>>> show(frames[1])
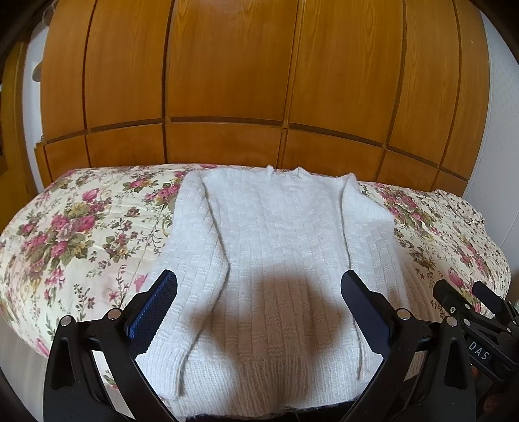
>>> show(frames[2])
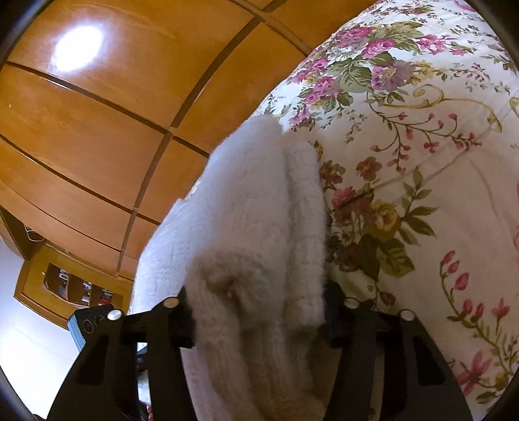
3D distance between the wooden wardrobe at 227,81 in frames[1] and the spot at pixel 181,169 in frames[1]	301 millimeters
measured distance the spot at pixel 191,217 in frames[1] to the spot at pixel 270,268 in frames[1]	149 millimeters
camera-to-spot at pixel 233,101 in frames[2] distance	429 millimeters
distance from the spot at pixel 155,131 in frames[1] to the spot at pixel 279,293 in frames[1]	633 millimeters
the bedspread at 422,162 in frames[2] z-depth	80 millimeters
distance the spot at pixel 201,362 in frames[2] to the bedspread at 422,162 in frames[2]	153 millimeters
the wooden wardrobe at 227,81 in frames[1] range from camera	492 millimeters
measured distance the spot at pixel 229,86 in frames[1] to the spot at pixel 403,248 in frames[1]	627 millimeters
